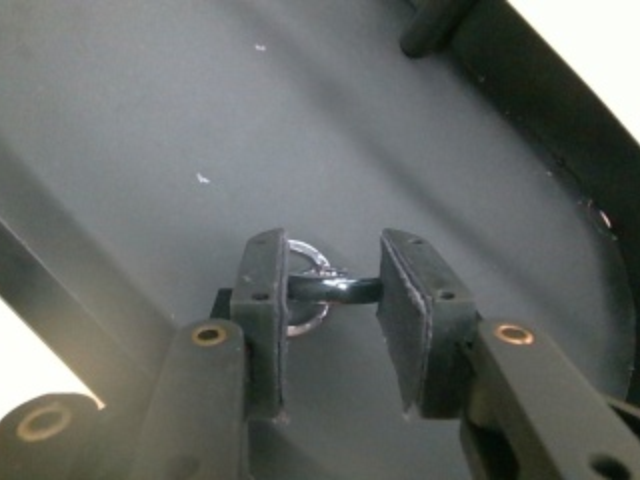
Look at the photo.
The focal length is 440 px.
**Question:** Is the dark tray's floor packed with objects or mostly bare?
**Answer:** The tray's floor is mostly bare.

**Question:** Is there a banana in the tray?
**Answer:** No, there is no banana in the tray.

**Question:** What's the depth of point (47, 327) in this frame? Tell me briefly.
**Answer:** 114 mm or so.

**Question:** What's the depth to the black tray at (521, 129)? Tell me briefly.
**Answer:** Approximately 158 mm.

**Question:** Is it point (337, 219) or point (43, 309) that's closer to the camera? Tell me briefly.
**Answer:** It looks like point (43, 309) is nearer.

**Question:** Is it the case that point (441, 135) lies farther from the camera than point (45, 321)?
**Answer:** yep

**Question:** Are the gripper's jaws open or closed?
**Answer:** The gripper's jaws are open, with a gap between them.

